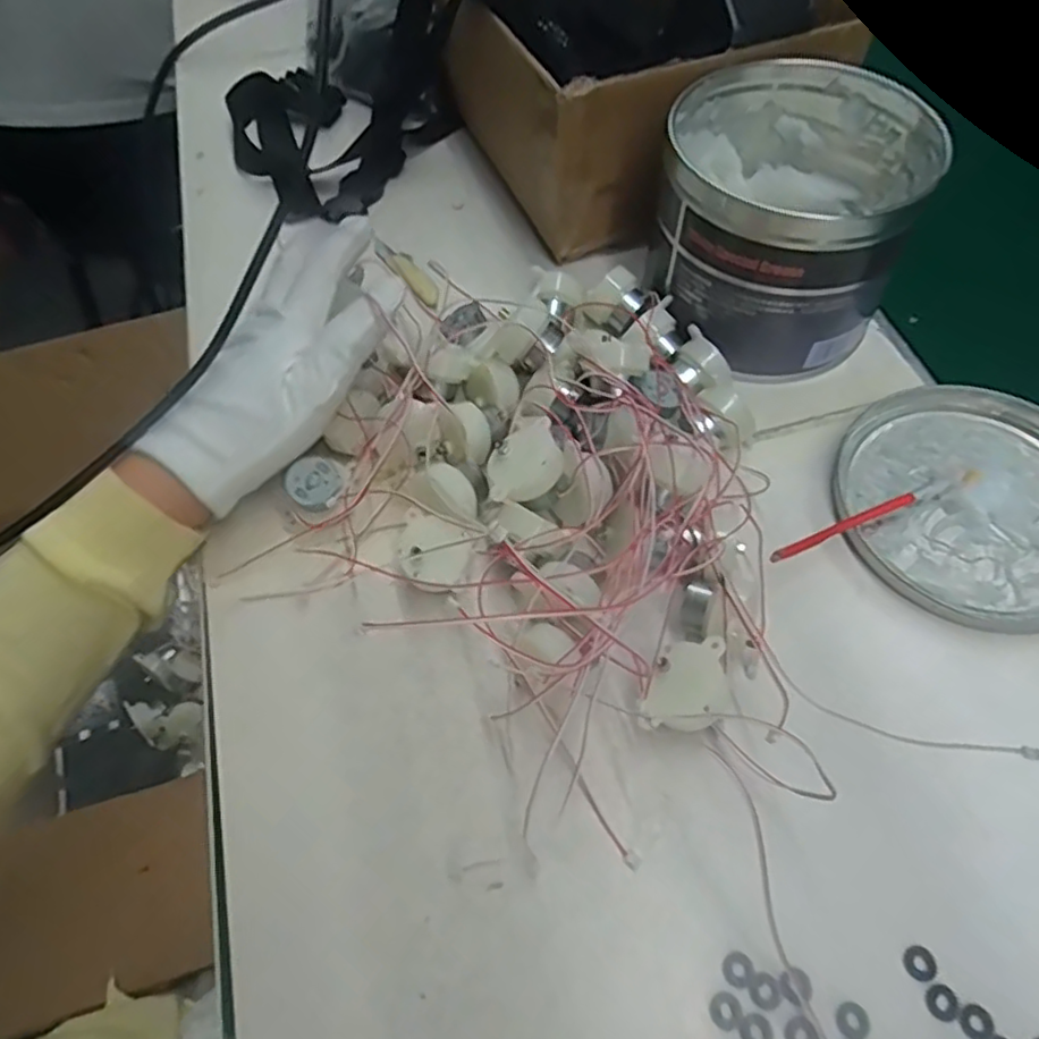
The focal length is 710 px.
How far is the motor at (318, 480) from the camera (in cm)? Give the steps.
Edges: (283, 483), (345, 483)
True span: about 2.9 cm
Span in pixels = 345 - 283 = 62 px
Depth = focal length * true span / span in pixels = 710 * 2.9 / 62 = 33.2 cm
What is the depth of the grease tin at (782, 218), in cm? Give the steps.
Edges: (798, 57), (798, 377)
True span: about 17.0 cm
Span in pixels = 377 - 57 = 320 px
Depth = focal length * true span / span in pixels = 710 * 17.0 / 320 = 37.7 cm
